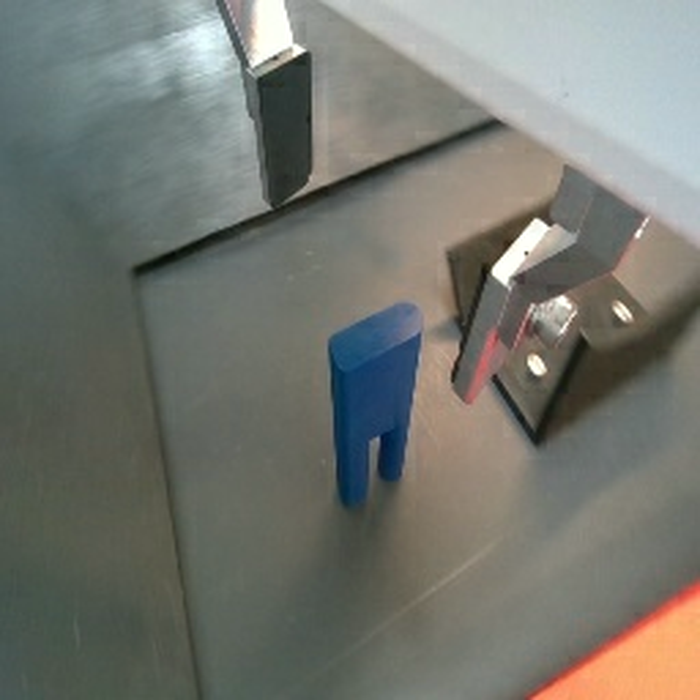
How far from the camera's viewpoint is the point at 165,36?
32.4cm

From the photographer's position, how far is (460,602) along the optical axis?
21.8 centimetres

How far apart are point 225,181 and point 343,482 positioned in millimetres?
214

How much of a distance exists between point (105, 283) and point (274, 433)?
0.481 feet

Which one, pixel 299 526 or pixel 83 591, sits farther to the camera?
pixel 299 526

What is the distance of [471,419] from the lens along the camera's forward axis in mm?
267

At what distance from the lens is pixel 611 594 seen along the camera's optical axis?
0.22m

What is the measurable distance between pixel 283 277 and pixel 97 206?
144 mm

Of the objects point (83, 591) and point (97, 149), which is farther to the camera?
point (97, 149)

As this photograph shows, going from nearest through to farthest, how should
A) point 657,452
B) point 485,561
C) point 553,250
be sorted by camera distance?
point 553,250 < point 485,561 < point 657,452

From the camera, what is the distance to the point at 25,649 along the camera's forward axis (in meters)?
0.16

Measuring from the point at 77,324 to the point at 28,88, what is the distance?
0.15m

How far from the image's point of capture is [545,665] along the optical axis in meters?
0.20

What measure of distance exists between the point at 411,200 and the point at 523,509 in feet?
0.70

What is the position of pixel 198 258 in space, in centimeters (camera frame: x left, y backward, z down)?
(11.5, -34.3, -5.7)

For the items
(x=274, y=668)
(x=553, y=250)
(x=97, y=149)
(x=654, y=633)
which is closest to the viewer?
(x=553, y=250)

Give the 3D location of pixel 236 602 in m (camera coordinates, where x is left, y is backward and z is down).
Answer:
(0.055, -0.221, 0.097)

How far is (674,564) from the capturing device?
0.22 meters

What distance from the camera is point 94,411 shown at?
0.23 m

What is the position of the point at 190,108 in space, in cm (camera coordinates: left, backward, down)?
(11.9, -33.2, -14.3)

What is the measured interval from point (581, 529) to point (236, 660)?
189 millimetres

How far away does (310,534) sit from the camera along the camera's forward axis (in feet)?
0.78

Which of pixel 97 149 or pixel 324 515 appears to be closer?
pixel 324 515
